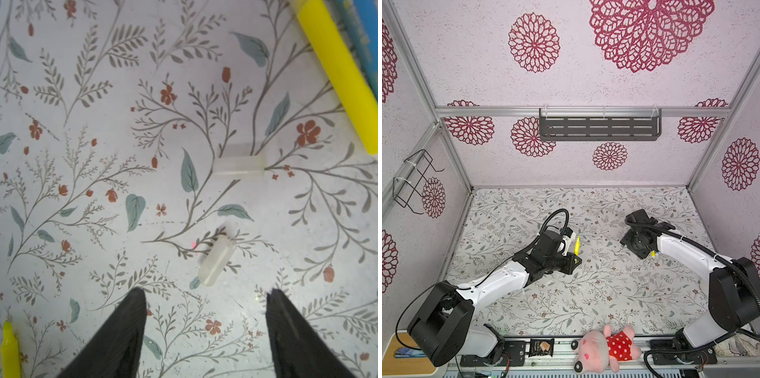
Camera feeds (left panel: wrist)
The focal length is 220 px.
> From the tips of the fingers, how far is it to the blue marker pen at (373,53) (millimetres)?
153
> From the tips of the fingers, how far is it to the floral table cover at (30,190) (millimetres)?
230
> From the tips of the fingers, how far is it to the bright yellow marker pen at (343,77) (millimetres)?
138
